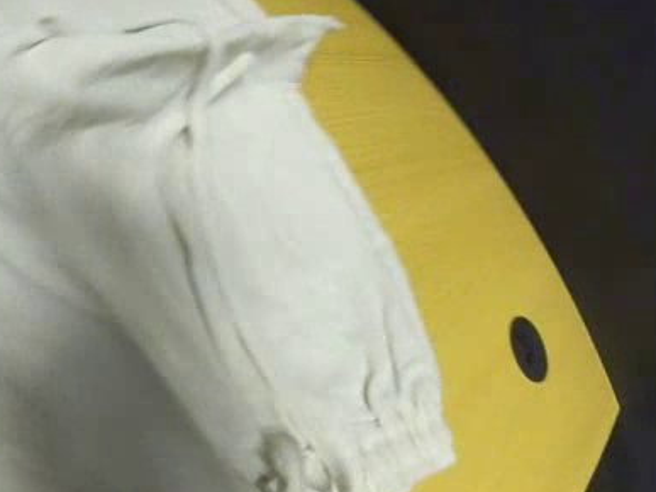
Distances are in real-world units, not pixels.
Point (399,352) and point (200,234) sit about 12.3 cm from each other.
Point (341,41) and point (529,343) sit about 32.4 cm from each other.
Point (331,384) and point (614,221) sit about 31.5 cm from each other.
